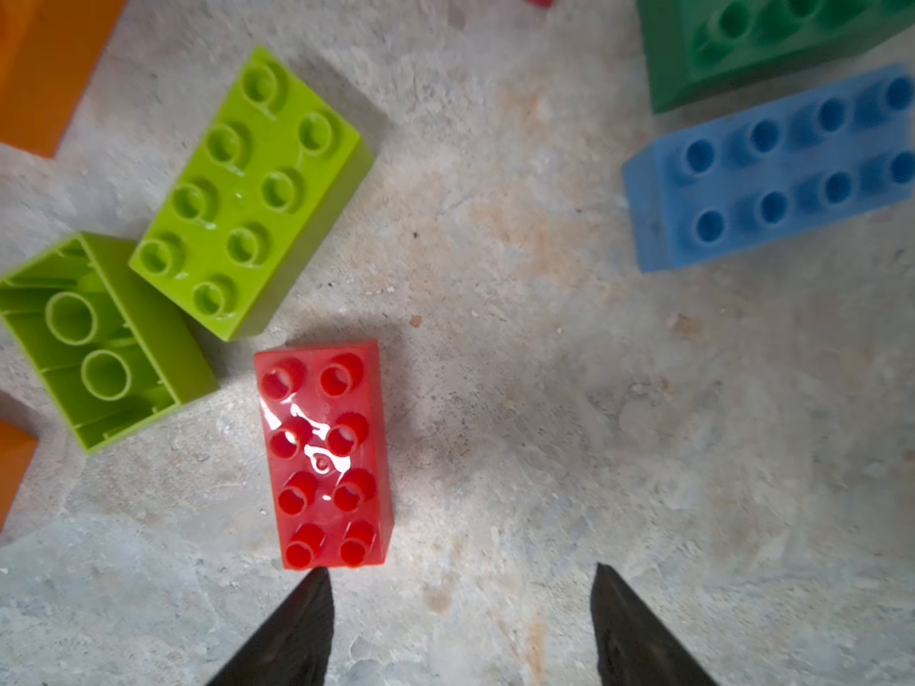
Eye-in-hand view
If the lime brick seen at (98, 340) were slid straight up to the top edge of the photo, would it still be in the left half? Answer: yes
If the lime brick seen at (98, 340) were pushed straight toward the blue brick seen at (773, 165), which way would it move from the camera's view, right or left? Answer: right
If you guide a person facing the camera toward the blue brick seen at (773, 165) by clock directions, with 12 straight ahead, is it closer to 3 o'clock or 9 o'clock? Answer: 9 o'clock
